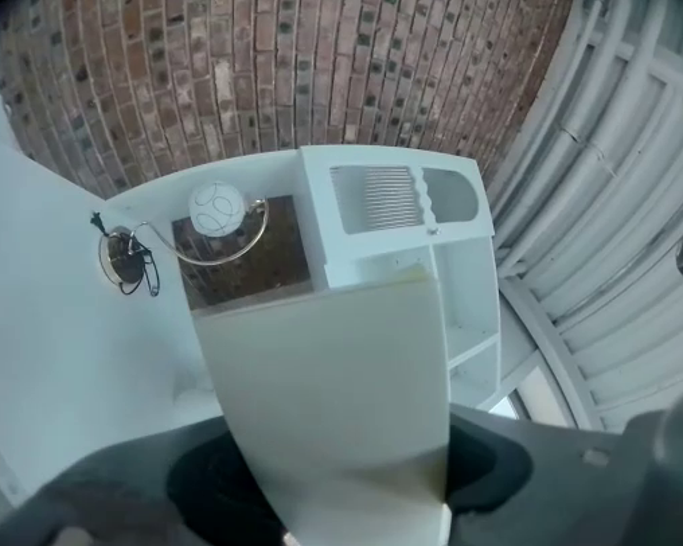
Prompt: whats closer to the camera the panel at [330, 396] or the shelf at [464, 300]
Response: The panel

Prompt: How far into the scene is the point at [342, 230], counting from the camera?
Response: 453 mm

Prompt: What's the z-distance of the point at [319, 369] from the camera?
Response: 58 mm

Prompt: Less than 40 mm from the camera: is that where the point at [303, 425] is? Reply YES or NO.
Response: NO

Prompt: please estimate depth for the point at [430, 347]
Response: 59 mm

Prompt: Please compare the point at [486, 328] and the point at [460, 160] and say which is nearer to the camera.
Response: The point at [460, 160]

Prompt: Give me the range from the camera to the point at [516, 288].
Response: 1232 mm

